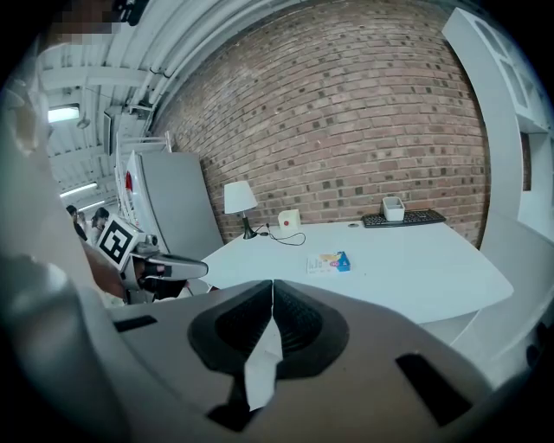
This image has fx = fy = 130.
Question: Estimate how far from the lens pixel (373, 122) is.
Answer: 49.9 cm.

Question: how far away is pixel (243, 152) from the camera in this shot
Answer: Around 89.1 cm.

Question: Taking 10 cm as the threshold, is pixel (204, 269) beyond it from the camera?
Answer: Yes.

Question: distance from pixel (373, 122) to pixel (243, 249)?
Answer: I'd say 98.3 cm.

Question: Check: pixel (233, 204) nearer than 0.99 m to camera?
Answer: Yes.

